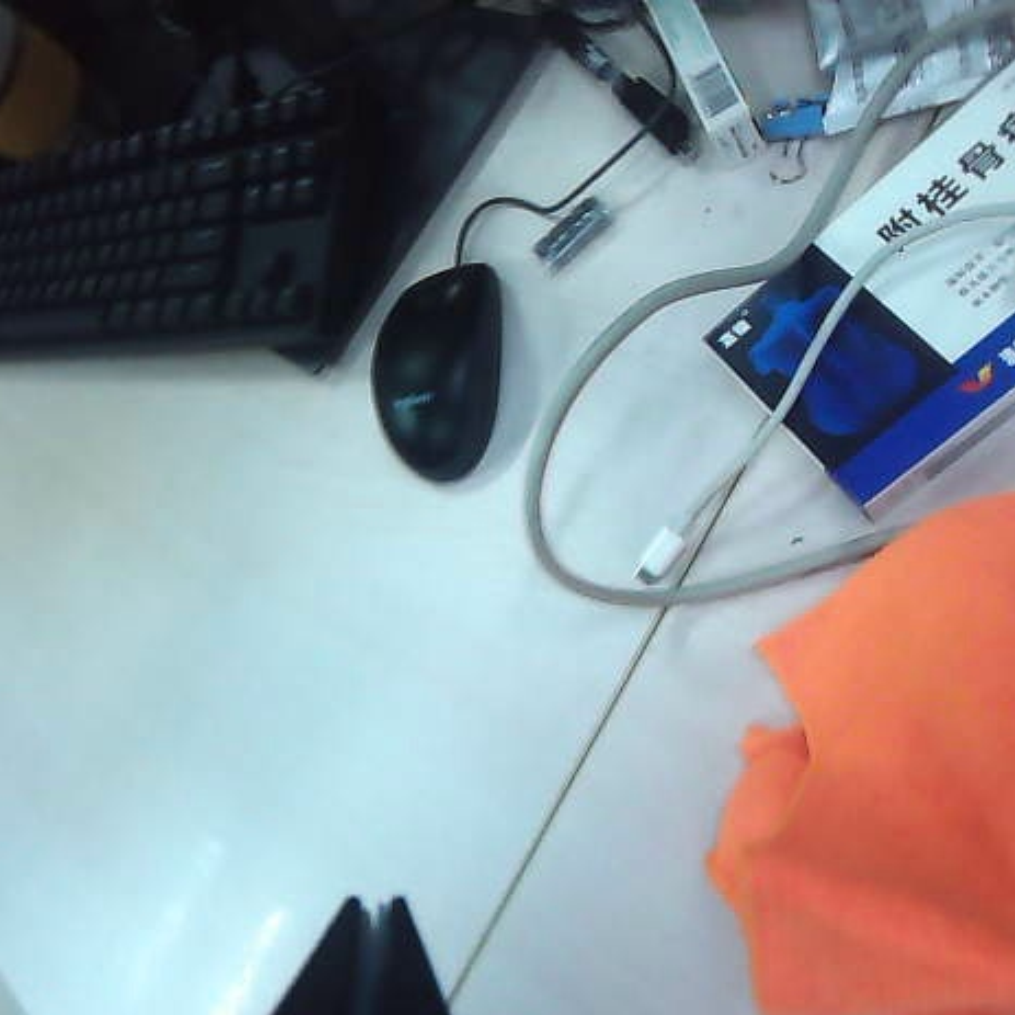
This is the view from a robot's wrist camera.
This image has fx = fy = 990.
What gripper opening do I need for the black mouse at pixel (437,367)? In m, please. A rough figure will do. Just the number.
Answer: 0.06
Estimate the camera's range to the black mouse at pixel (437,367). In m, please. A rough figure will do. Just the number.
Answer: 0.45
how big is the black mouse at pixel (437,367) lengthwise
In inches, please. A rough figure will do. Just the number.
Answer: 4
